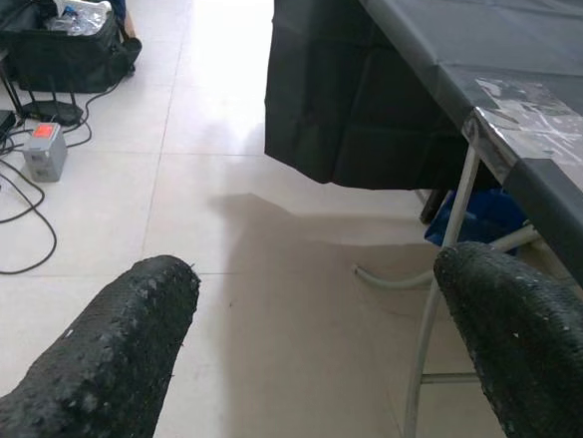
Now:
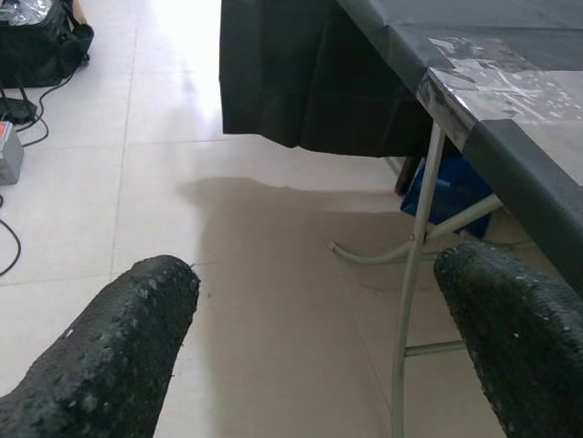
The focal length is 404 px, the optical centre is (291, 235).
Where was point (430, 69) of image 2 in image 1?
[476, 108]
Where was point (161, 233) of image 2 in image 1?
[189, 241]
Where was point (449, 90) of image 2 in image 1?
[494, 128]
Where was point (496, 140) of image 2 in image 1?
[536, 176]
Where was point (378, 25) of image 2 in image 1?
[427, 64]
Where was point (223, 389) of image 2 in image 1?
[237, 398]
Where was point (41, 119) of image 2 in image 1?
[86, 122]
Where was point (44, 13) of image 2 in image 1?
[99, 26]
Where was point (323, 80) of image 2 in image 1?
[360, 106]
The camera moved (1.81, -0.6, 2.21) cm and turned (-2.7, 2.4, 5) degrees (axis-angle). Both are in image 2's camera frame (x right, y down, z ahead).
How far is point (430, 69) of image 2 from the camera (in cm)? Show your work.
Match in image 1: (476, 108)
Lens distortion: small
Corrected for the turn = (476, 108) rotated by (2.7, -2.4, -5) degrees = (446, 74)
Parallax in x = 446 - 430 = 16 px
Pixels from centre = 446 - 291 = 155 px
Depth = (focal length * move right - pixels from centre * move ahead) / parallax = (404 * 1.81 - 155 * 2.21) / 16 = (731.24 - 342.55) / 16 = 388.69 / 16 = 24.3 cm
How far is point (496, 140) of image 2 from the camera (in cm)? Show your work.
Match in image 1: (536, 176)
Lens distortion: small
Corrected for the turn = (536, 176) rotated by (2.7, -2.4, -5) degrees = (509, 138)
Parallax in x = 509 - 496 = 13 px
Pixels from centre = 509 - 291 = 218 px
Depth = (focal length * move right - pixels from centre * move ahead) / parallax = (404 * 1.81 - 218 * 2.21) / 13 = (731.24 - 481.78) / 13 = 249.46 / 13 = 19.2 cm
